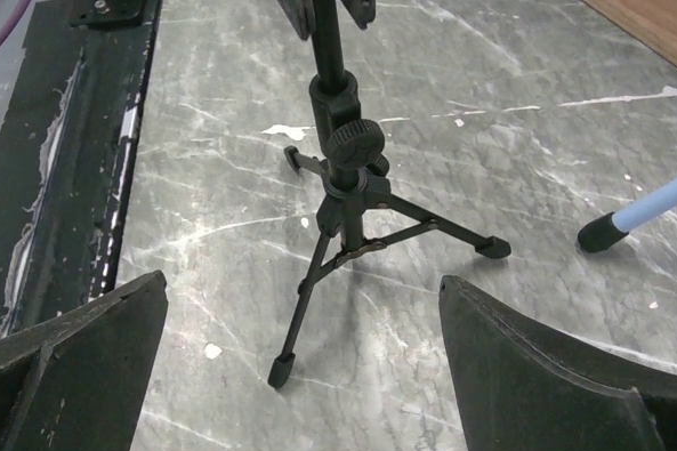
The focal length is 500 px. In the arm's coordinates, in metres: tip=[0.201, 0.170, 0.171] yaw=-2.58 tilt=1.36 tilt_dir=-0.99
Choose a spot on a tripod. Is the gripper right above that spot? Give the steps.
Tripod: at (354, 168)
Where the gripper would land: (335, 389)
Offset right in the image ≈ 0.019 m
Offset up in the image ≈ 0.062 m
Image right, in the arm's axes = (cos(yaw), sin(yaw)) = (cos(-2.58), sin(-2.58)) = (-0.846, -0.533)
Image up, in the arm's axes = (-sin(yaw), cos(yaw)) = (0.533, -0.846)
Move = offset right × image right + offset up × image up = 0.019 × (-0.846, -0.533) + 0.062 × (0.533, -0.846) = (0.017, -0.063) m
New position = tip + move = (0.201, 0.170) + (0.017, -0.063) = (0.218, 0.107) m
Distance to move = √(0.017² + (-0.063)²) = 0.065 m
Lined up (within 0.02 m)? 0.065 ≥ 0.02, so no
